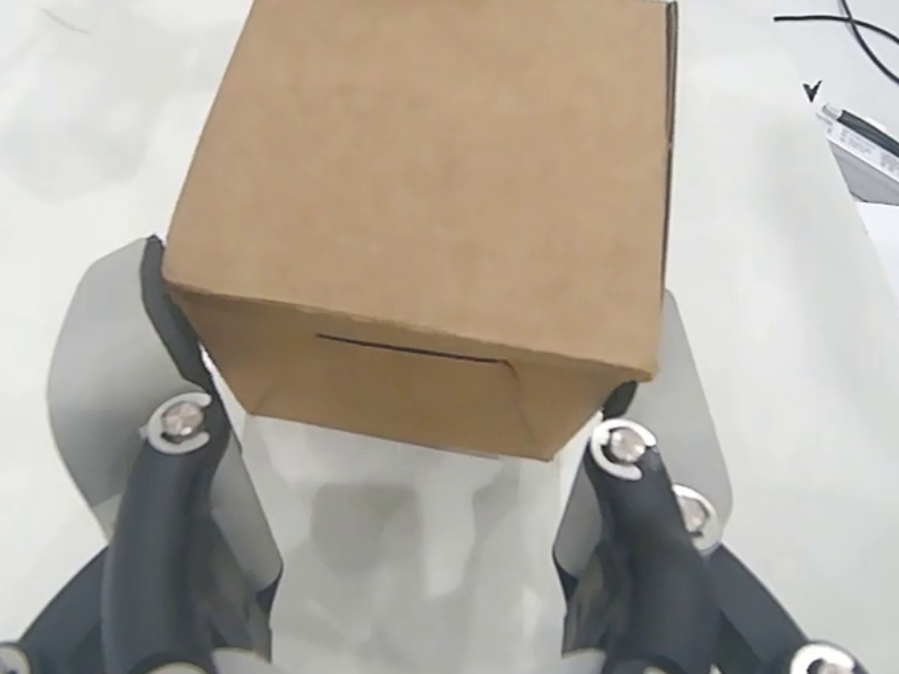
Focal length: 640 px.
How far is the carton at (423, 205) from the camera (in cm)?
10.3
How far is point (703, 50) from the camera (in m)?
0.279
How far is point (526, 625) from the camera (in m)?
0.157
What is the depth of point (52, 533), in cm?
14.6
